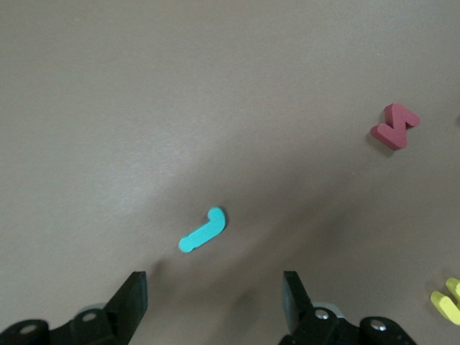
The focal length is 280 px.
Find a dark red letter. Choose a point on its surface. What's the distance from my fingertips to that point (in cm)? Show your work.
Where the fingertips would meet: pixel (214, 280), depth ≈ 16.4 cm
Dark red letter: pixel (395, 127), depth ≈ 18.5 cm
Forward = object depth - fingertip depth = 18.5 - 16.4 = 2.1 cm
Right of the fingertips ≈ 12.0 cm
Down from the fingertips ≈ -9.4 cm
Total distance = √(forward² + right² + down²) = √(2.1² + 12.0² + (-9.4)²) = 15.4 cm
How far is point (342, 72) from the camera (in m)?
0.186
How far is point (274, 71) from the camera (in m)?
0.183
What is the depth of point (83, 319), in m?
0.106
